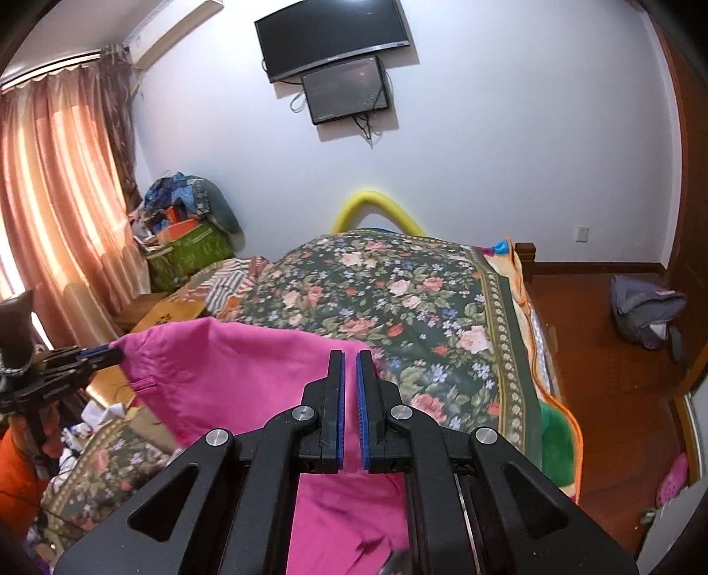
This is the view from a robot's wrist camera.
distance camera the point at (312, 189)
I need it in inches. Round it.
That's 57in.
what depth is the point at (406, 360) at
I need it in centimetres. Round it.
It's 37cm away.
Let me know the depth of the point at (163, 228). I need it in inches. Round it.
Around 57in.
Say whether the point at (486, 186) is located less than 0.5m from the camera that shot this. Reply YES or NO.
NO
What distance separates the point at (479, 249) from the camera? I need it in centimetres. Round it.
The camera is 73cm from the point at (479, 249).
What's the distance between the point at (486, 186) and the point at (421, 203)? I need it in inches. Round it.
Around 14in, point to point.
